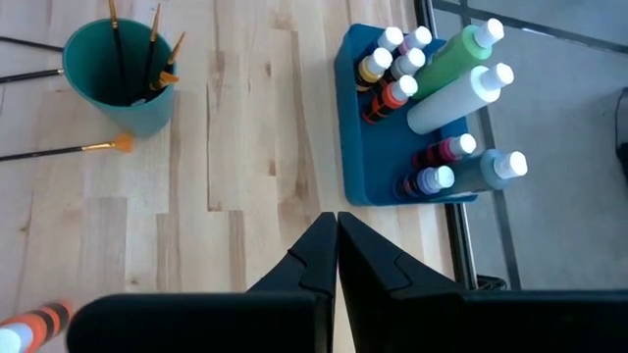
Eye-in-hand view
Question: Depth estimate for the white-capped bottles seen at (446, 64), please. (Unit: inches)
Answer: around 17.3 in

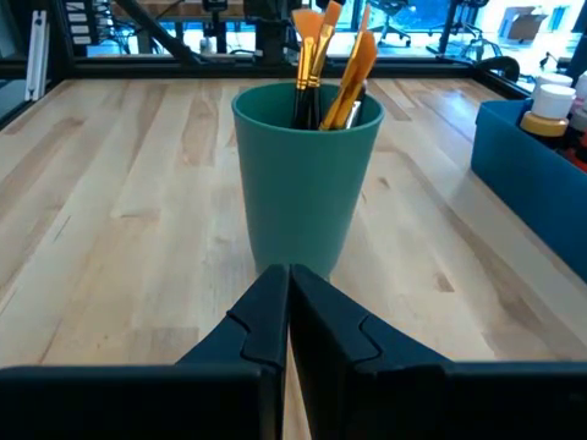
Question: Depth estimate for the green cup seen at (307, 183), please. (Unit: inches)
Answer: around 8.4 in

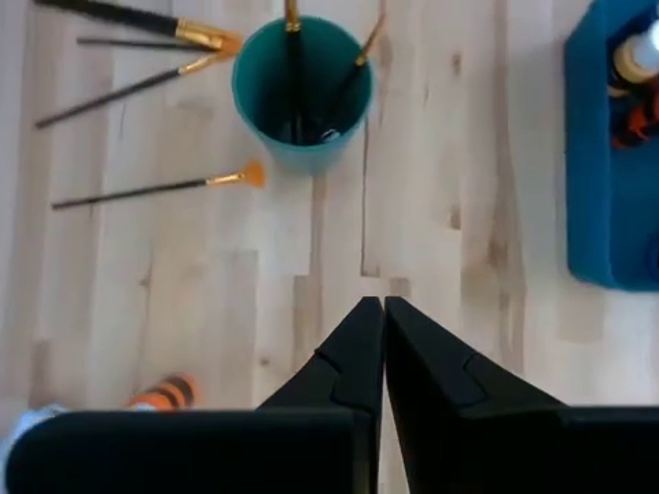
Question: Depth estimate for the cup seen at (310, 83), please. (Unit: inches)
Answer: around 12.8 in

